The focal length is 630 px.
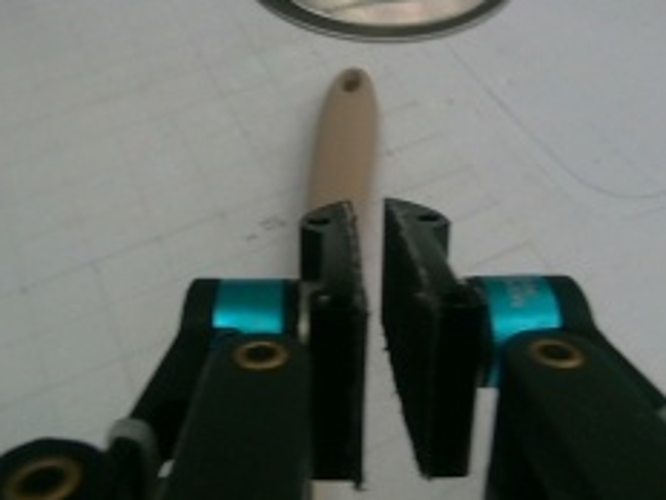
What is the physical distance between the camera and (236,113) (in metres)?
0.256

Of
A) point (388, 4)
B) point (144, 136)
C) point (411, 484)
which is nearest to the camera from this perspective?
point (411, 484)

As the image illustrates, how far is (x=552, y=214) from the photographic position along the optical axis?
23.1cm

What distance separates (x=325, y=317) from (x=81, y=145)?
0.660 feet

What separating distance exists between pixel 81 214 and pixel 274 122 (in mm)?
84

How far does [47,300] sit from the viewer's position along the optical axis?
206 mm

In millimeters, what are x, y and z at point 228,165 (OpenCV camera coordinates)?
(-41, -33, 240)

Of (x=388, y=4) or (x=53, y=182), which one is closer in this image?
(x=53, y=182)

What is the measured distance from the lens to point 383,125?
254mm

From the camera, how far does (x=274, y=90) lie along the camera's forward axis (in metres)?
0.263

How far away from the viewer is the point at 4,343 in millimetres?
197

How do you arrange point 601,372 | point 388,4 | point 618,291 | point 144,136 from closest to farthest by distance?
point 601,372, point 618,291, point 144,136, point 388,4

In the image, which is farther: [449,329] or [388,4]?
[388,4]

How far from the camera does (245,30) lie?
0.285 metres

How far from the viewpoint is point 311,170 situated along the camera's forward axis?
0.767 feet

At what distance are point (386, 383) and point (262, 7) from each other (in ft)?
0.634

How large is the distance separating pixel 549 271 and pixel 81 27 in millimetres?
232

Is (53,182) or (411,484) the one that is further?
(53,182)

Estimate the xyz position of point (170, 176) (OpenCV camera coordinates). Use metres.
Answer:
(-0.062, -0.028, 0.236)

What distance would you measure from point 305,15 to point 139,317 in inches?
6.47

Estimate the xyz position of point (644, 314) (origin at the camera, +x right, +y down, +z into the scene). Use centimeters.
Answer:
(10.2, 2.1, 20.9)

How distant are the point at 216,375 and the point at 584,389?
0.036m

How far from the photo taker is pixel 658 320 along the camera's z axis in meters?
0.209
